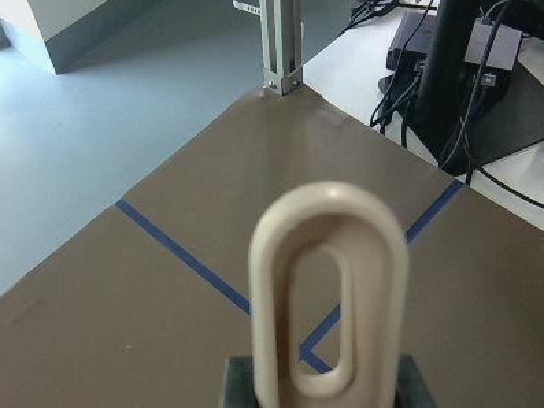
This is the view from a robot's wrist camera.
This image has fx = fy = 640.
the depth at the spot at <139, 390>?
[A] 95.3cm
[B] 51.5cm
B
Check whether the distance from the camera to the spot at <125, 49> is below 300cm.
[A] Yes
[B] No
A
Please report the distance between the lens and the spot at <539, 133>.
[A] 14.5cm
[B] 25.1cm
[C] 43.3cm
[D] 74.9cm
D
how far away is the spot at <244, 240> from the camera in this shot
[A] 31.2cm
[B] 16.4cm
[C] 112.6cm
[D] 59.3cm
D
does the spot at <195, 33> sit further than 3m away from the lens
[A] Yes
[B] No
B
